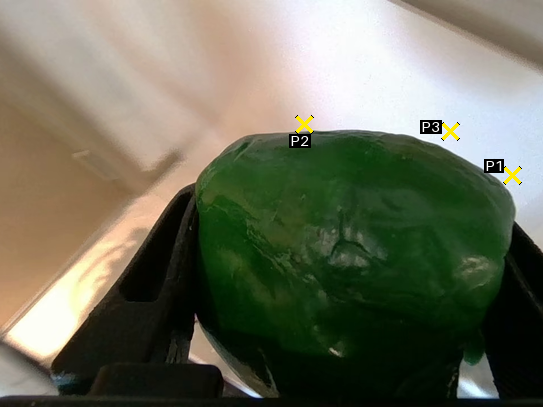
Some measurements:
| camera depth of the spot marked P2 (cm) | 45 |
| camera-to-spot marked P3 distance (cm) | 34 |
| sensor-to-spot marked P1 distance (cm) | 35 |
